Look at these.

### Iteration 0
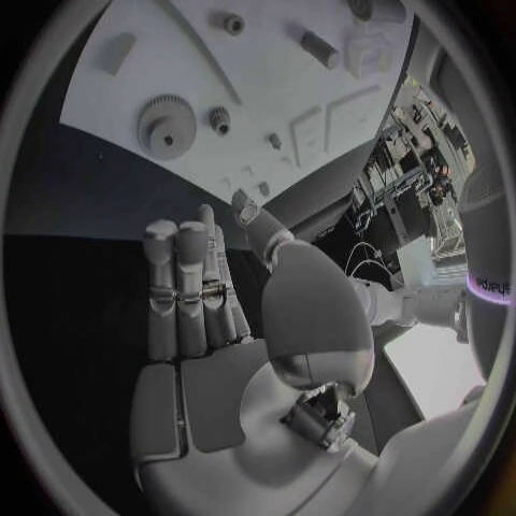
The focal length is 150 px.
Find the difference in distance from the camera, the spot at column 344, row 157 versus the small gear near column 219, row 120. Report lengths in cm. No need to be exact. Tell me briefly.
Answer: by 18 centimeters
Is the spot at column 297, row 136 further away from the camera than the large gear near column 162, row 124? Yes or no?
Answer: Yes.

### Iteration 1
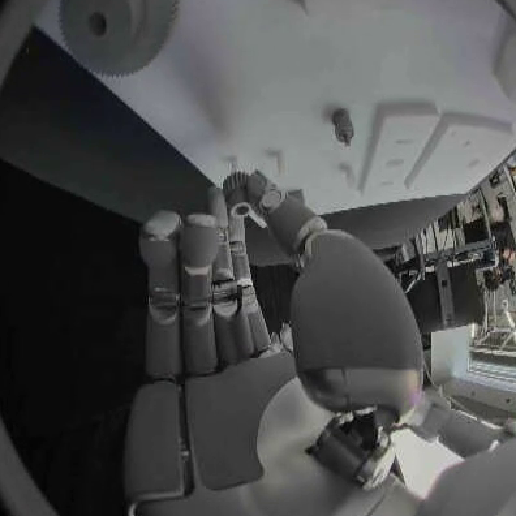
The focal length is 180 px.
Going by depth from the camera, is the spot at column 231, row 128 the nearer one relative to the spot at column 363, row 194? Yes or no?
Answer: Yes.

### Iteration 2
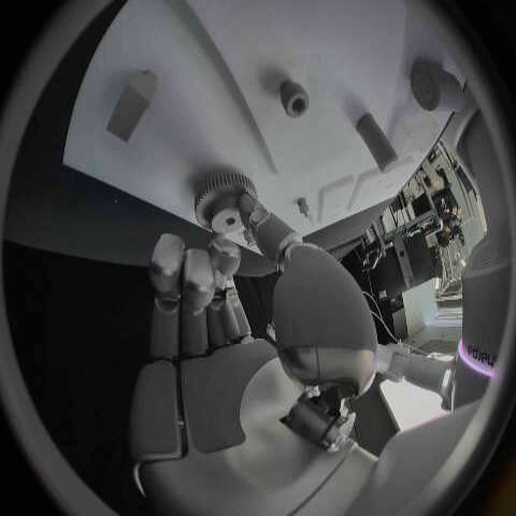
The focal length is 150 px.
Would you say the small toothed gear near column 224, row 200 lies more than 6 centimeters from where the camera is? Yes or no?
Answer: Yes.

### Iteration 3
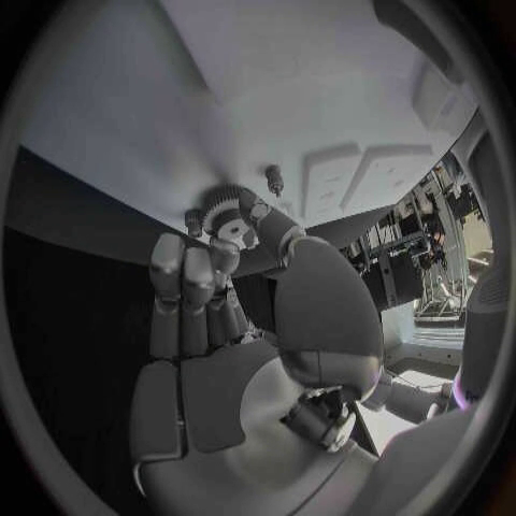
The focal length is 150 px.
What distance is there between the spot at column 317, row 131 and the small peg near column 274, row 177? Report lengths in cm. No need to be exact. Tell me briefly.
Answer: Estimated: 4 centimeters.
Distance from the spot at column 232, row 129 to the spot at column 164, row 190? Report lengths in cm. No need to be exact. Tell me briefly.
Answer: Estimated: 7 centimeters.

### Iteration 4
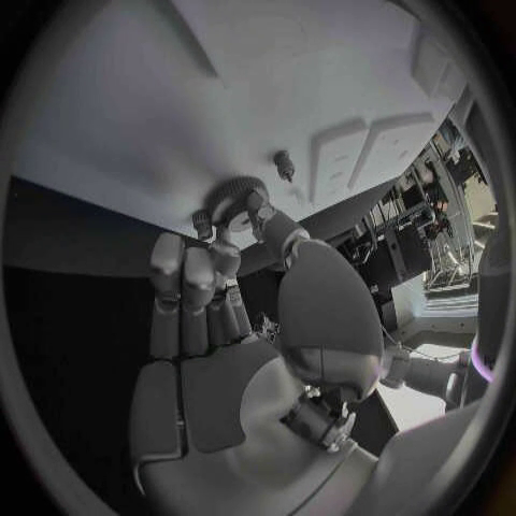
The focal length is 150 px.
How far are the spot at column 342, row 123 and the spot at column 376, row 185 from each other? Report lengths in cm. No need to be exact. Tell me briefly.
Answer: Approximately 21 centimeters.

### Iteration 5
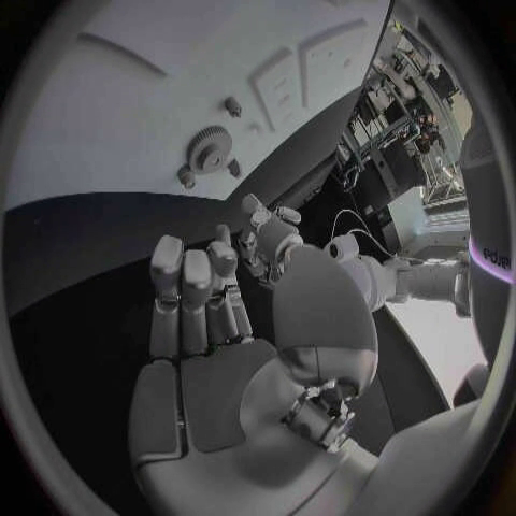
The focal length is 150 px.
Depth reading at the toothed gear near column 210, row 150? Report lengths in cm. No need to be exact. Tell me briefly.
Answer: The depth is 14 centimeters.
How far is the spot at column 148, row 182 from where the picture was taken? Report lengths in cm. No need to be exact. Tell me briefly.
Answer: Looks like 14 centimeters.
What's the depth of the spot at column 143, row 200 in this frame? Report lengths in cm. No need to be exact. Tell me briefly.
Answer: Close to 16 centimeters.
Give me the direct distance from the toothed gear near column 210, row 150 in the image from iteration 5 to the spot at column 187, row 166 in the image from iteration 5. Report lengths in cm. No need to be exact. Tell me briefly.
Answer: Estimated: 4 centimeters.
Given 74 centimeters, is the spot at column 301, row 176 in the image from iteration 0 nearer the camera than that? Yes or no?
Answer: Yes.
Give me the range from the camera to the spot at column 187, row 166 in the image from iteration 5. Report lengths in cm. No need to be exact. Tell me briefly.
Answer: The spot at column 187, row 166 in the image from iteration 5 sits about 16 centimeters away.
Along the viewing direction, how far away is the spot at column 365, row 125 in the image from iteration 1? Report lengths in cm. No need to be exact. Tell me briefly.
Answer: Roughly 10 centimeters.
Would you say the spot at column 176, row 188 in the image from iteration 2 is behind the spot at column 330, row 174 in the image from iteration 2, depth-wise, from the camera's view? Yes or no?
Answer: No.
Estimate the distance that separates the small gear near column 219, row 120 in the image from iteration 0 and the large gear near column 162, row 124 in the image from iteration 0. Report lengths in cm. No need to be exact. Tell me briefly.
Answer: Estimated: 6 centimeters.
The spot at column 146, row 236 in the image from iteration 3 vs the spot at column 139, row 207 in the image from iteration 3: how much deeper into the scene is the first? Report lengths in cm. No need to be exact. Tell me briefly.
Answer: 6 centimeters more distance.
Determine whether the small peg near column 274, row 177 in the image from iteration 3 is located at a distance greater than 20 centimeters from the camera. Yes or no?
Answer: No.
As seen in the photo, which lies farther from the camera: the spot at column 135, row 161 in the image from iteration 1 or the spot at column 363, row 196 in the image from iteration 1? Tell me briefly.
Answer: My answer is the spot at column 363, row 196 in the image from iteration 1.
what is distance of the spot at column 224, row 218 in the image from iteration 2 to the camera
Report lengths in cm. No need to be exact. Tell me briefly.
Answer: Maybe 13 centimeters.
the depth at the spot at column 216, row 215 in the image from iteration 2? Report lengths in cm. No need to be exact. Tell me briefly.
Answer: It's 12 centimeters away.
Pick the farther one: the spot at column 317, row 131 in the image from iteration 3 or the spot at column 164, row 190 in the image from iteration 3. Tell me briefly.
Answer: That would be the spot at column 164, row 190 in the image from iteration 3.
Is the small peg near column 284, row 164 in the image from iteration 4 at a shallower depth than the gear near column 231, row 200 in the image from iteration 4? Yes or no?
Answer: Yes.
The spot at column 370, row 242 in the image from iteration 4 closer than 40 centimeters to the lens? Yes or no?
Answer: No.
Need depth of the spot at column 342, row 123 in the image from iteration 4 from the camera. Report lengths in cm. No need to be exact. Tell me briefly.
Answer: Estimated at 8 centimeters.
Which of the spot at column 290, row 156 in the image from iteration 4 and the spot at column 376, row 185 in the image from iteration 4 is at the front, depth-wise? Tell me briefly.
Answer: Closer: the spot at column 290, row 156 in the image from iteration 4
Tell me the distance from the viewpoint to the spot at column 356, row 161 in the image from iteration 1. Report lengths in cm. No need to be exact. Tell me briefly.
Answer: It's about 14 centimeters away.
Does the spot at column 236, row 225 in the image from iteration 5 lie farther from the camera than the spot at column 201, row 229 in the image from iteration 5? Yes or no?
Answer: Yes.
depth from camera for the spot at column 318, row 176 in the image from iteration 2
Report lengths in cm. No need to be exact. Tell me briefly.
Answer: 15 centimeters from the camera.
